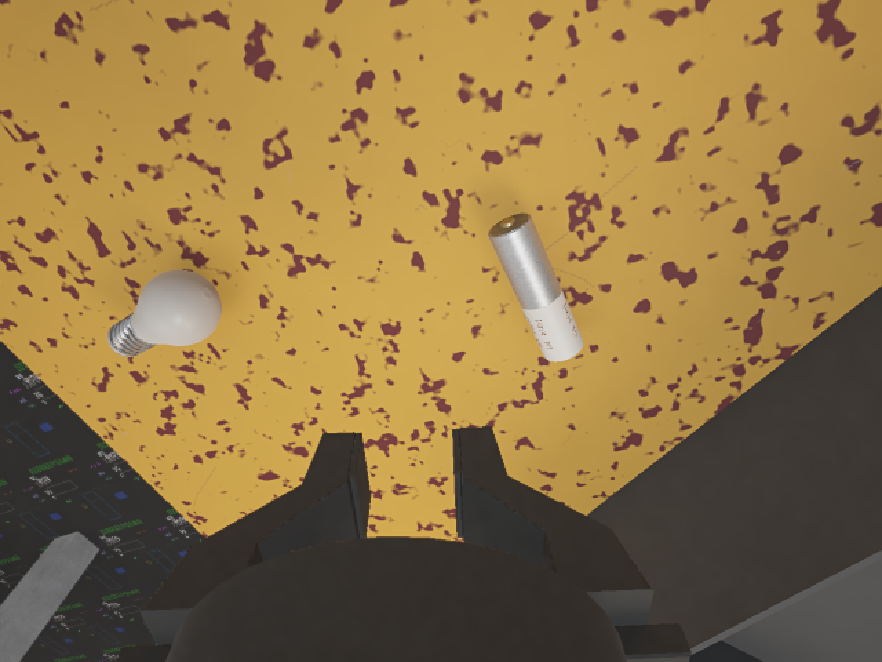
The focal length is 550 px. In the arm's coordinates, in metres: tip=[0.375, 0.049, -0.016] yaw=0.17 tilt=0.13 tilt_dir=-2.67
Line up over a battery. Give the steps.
Battery: pixel (536, 286)
Going straight down, the gripper lands at: (437, 327)
Error right in the picture ≈ 0.035 m
Error up in the picture ≈ 0.024 m
Picture right, in the arm's axes = (cos(yaw), sin(yaw)) = (cos(0.17), sin(0.17)) = (0.986, 0.169)
Picture up, in the arm's axes = (-sin(yaw), cos(yaw)) = (-0.169, 0.986)
Move = error right × picture right + error up × picture up = 0.035 × (0.986, 0.169) + 0.024 × (-0.169, 0.986) = (0.030, 0.030) m
Target = tip + move = (0.375, 0.049) + (0.030, 0.030) = (0.405, 0.079) m
Length of the move = √(0.030² + 0.030²) = 0.042 m
Already lined up (within 0.02 m)? 0.042 ≥ 0.02, so no
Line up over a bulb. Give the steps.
Bulb: pixel (168, 315)
Going straight down, the gripper lands at: (437, 327)
Error right in the picture ≈ -0.084 m
Error up in the picture ≈ 0.018 m
Picture right, in the arm's axes = (cos(yaw), sin(yaw)) = (cos(0.17), sin(0.17)) = (0.986, 0.169)
Picture up, in the arm's axes = (-sin(yaw), cos(yaw)) = (-0.169, 0.986)
Move = error right × picture right + error up × picture up = -0.084 × (0.986, 0.169) + 0.018 × (-0.169, 0.986) = (-0.086, 0.004) m
Target = tip + move = (0.375, 0.049) + (-0.086, 0.004) = (0.289, 0.053) m
Length of the move = √((-0.086)² + 0.004²) = 0.086 m
Already lined up (within 0.02 m)? 0.086 ≥ 0.02, so no
